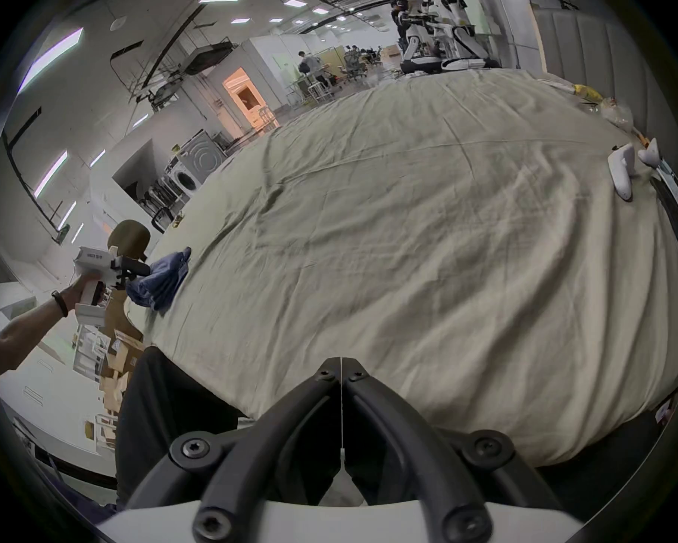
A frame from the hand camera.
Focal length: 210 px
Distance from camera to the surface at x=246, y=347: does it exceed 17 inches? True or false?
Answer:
false
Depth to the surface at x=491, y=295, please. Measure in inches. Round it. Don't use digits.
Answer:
five inches
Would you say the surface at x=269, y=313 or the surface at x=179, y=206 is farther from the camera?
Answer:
the surface at x=179, y=206
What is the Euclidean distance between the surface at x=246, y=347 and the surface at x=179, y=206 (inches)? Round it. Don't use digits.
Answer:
two hundred seventy-seven inches
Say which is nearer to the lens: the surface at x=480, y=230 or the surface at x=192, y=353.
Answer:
the surface at x=480, y=230
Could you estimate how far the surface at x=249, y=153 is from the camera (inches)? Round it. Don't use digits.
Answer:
thirty-two inches
